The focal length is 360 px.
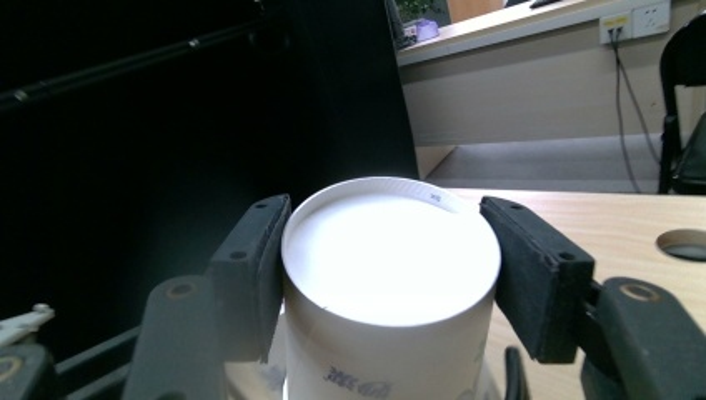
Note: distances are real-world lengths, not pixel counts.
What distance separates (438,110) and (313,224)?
5.662 ft

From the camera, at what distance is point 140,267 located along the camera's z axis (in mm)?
1168

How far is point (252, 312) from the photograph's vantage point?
70 mm

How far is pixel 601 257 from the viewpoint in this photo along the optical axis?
350 millimetres

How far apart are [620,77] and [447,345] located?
151.8cm

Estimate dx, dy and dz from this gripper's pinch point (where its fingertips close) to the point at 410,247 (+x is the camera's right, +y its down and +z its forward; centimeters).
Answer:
(0.5, 0.5, -2.4)

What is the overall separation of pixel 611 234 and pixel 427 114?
146.5cm

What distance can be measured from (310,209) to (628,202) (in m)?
0.45

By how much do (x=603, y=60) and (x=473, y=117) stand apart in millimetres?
519

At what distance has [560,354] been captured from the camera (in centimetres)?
7.3

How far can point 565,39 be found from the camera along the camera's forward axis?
1256 mm

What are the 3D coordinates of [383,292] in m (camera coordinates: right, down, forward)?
(0.007, 0.020, 0.077)

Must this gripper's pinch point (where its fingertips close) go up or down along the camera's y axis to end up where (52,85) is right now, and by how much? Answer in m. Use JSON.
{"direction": "up", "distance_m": 0.312}

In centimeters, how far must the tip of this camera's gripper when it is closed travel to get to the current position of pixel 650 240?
36.8

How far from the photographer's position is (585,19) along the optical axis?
1.19 metres

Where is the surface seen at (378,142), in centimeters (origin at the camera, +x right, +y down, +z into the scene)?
(10.8, -23.3, 148.6)

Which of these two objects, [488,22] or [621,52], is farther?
[488,22]

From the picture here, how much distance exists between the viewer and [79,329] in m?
1.10

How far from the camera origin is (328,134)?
4.967 ft

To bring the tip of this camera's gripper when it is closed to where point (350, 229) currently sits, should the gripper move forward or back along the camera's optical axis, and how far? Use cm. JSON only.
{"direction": "back", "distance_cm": 1.9}

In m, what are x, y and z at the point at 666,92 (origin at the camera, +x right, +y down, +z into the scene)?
(0.655, -0.223, 0.748)

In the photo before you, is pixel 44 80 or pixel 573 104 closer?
pixel 44 80

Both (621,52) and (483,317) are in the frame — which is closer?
(483,317)

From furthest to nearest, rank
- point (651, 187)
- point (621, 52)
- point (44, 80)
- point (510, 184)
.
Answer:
point (510, 184) → point (651, 187) → point (621, 52) → point (44, 80)

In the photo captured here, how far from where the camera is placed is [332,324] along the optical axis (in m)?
0.07

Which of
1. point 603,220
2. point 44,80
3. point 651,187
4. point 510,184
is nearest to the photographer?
point 603,220
